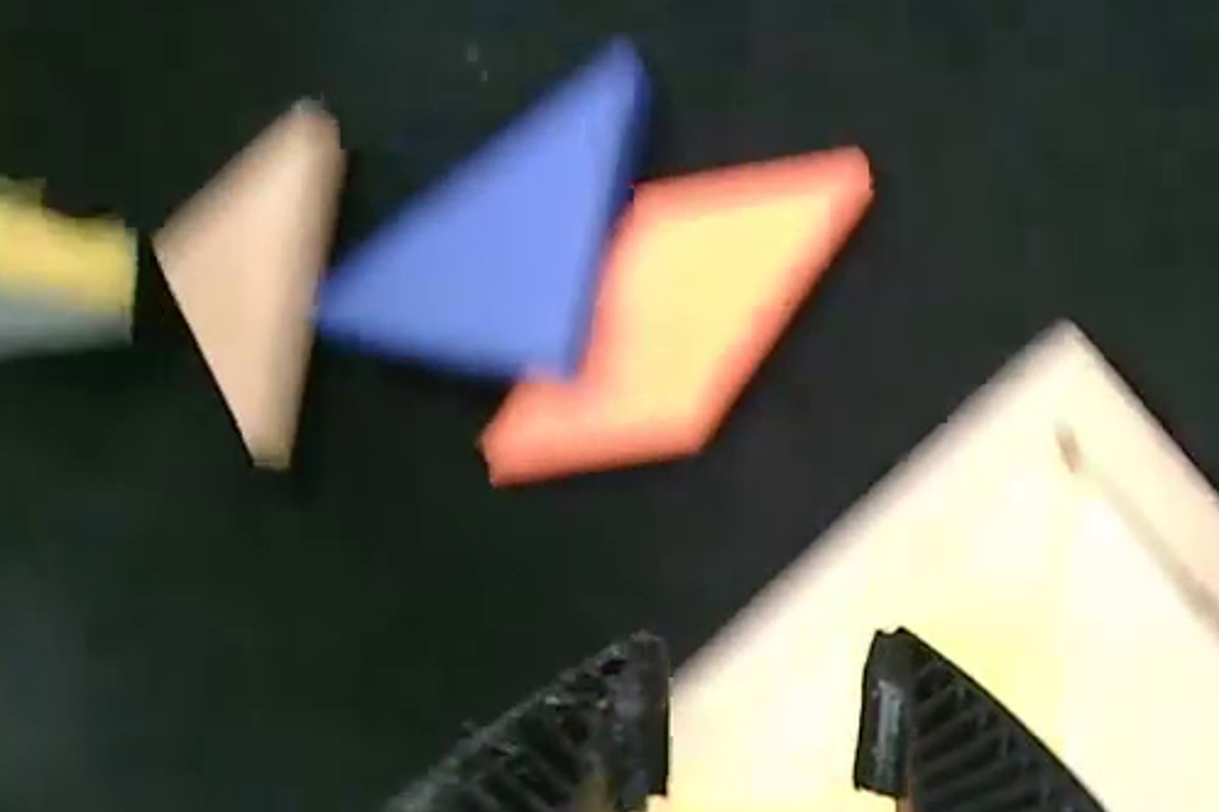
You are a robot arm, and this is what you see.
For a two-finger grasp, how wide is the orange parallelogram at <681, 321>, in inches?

Roughly 1.2 in.

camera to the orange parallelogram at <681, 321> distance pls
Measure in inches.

The camera is 7.1 in from the orange parallelogram at <681, 321>.

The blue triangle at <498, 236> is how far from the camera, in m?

The blue triangle at <498, 236> sits about 0.176 m away.

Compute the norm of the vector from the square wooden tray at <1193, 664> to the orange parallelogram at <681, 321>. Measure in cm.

They're about 10.8 cm apart.

